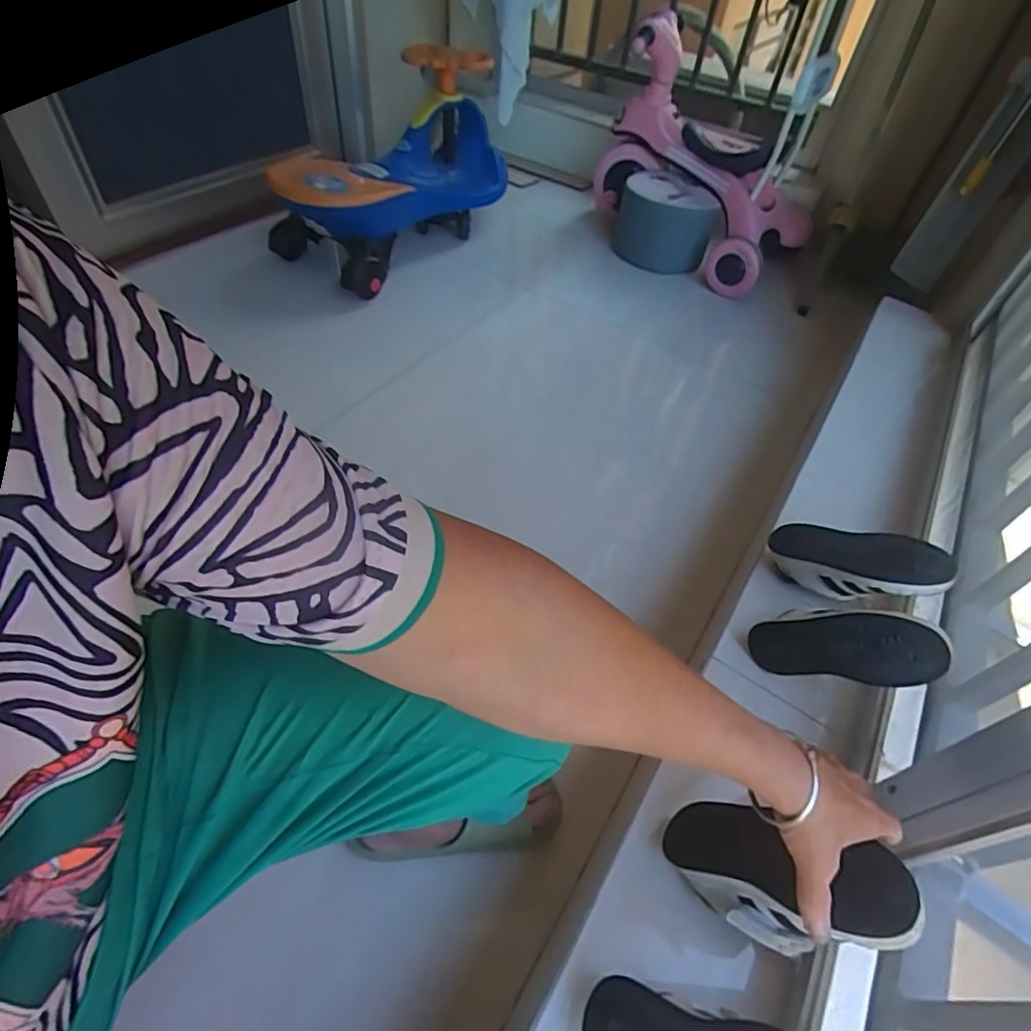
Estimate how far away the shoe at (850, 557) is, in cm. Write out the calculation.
Edges: (768, 549), (957, 570)
Real size across the view: about 23.0 cm
Size in pixels = sqrt((957 - 768)^2 + (570 - 549)^2) = 190 px
Focal length: about 570 px
Depth = focal length * real size / size in pixels = 570 * 23.0 / 190 = 69.0 cm
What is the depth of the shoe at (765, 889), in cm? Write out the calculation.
Edges: (662, 850), (922, 926)
Real size across the view: about 21.2 cm
Size in pixels = sqrt((922 - 662)^2 + (926 - 850)^2) = 271 px
Depth = focal length * real size / size in pixels = 570 * 21.2 / 271 = 44.6 cm
